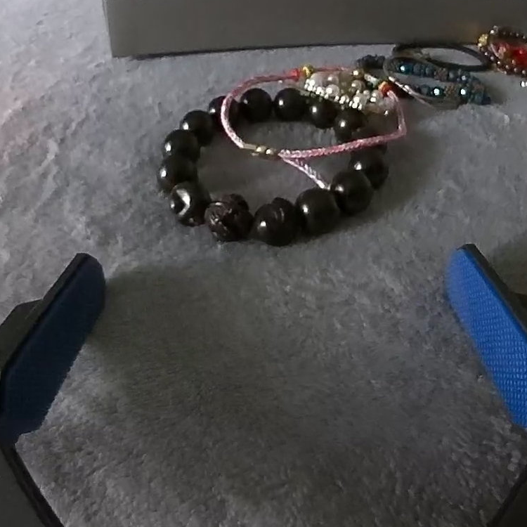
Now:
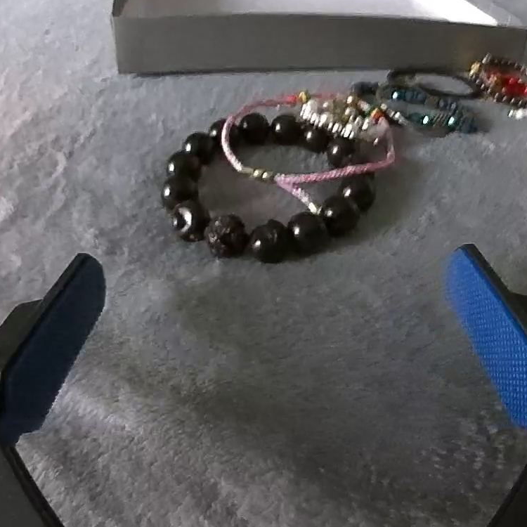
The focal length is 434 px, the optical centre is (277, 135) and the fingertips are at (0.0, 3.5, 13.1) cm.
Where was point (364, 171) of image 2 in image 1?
[375, 143]
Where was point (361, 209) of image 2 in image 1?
[374, 185]
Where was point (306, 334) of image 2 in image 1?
[317, 328]
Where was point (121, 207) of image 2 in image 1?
[114, 193]
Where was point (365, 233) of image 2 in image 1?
[379, 211]
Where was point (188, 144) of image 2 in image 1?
[186, 122]
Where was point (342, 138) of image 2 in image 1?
[351, 110]
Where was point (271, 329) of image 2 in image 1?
[280, 324]
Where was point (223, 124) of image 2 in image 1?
[222, 101]
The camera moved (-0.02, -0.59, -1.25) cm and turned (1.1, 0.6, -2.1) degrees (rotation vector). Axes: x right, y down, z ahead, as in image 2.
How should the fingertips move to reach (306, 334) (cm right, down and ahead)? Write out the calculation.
Match in image 1: (317, 328)
Lens distortion: too large to triangulate
Depth ≈ 11.5 cm
Right of the camera ≈ 0.8 cm
Down from the camera ≈ 5.7 cm
Offset = (right, down, depth) − fingertips = (0.8, 5.7, 11.5) − (0.0, 3.5, 13.1) = (0.8, 2.2, -1.6) cm
Between the fingers? maybe
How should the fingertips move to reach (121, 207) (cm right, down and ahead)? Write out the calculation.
Match in image 1: (114, 193)
Lens distortion: small
Corrected for the turn = (114, 193) rotated by (-1.1, -0.6, 2.1) degrees = (106, 196)
Disparity in x = 106 − 121 = -15 px
Pixels from centre = 106 − 277 = -171 px
Depth = (focal length × move right − pixels from centre × move ahead) ÷ disparity = (434 × (-0.02) − (-171) × (-1.25)) ÷ (-15) = (-8.68 − 213.75) ÷ (-15) = -222.43 ÷ (-15) = 14.8 cm
Right of the camera ≈ -5.7 cm
Down from the camera ≈ 2.6 cm
Offset = (right, down, depth) − fingertips = (-5.7, 2.6, 14.8) − (0.0, 3.5, 13.1) = (-5.7, -0.9, 1.7) cm
Between the fingers? no
